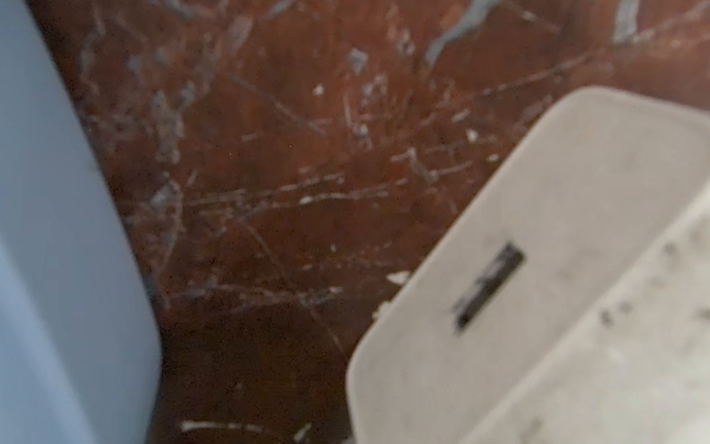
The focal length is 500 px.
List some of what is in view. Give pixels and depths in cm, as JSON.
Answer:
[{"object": "white USB charger", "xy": [676, 396], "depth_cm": 5.6}]

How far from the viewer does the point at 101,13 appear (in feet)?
0.206

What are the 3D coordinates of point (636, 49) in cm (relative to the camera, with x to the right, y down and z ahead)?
(3.9, -2.2, 7.5)

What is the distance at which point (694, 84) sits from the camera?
0.257 feet

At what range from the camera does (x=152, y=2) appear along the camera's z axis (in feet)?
0.208

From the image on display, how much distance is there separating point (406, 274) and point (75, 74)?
5.6 cm

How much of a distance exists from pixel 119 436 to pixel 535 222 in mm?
55

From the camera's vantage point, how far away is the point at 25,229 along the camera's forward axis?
0.149ft

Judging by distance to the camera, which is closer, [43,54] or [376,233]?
[43,54]

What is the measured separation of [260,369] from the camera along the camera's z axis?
85 mm

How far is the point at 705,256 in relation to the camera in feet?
0.165

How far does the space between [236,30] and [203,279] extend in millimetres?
35

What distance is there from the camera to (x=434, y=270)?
77 mm

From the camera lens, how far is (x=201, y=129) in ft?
0.228

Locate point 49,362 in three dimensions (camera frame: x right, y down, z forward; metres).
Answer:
(-0.030, 0.013, 0.046)
